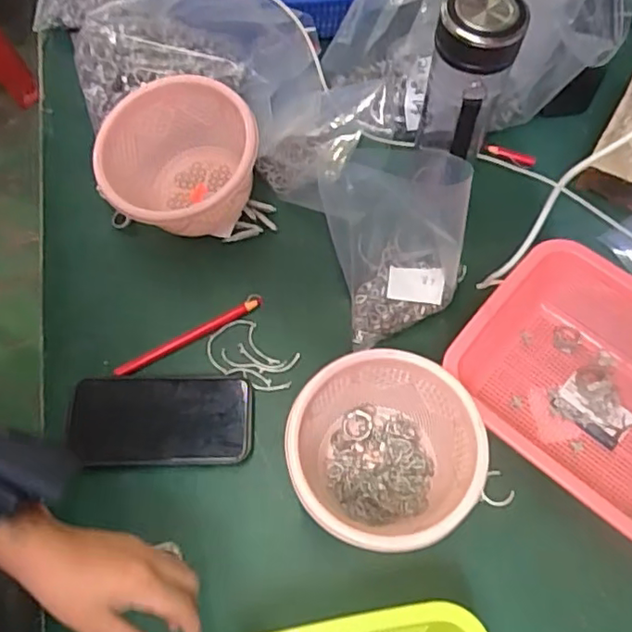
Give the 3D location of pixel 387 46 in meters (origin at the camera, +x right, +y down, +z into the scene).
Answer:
(0.076, -0.281, 0.644)

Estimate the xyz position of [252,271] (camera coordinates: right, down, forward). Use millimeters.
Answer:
(-64, -44, 609)

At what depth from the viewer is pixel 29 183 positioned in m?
1.439

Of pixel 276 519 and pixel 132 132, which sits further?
pixel 132 132

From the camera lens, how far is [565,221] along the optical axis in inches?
24.76

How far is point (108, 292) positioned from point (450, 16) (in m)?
0.388

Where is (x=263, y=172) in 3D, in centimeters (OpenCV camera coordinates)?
(-5.5, -15.0, 64.2)

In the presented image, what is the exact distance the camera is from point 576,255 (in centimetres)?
53.6

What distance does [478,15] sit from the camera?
0.470 m

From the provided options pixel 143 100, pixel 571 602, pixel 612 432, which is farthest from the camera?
pixel 143 100

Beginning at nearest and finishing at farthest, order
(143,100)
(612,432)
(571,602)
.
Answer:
(571,602)
(612,432)
(143,100)

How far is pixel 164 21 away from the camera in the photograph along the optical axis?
633mm

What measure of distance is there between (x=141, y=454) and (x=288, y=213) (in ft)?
0.916

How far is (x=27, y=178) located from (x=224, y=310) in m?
1.080

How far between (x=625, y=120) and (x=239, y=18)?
0.411 m

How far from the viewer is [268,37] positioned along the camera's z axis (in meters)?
0.612

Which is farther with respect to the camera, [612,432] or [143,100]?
[143,100]

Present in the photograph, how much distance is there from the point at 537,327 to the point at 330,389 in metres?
0.228

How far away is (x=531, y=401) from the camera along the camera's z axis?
21.41 inches

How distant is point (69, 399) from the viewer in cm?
54.5

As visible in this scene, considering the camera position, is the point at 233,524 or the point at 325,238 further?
the point at 325,238

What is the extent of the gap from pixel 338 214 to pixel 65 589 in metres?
0.388

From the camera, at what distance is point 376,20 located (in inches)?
24.21
